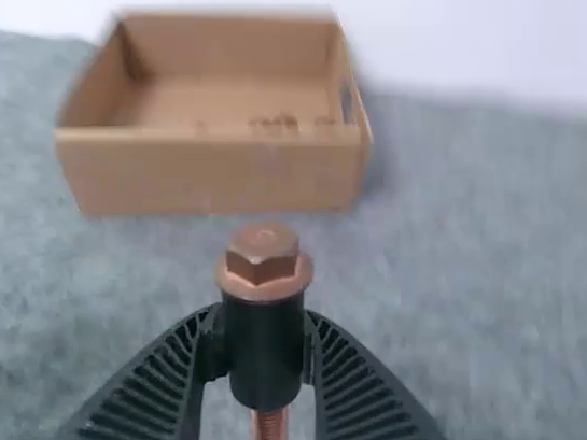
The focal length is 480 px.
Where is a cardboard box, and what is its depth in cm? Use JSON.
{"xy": [199, 112], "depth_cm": 41.9}
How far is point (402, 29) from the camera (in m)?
0.439
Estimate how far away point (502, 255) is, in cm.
31.8
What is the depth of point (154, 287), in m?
0.293
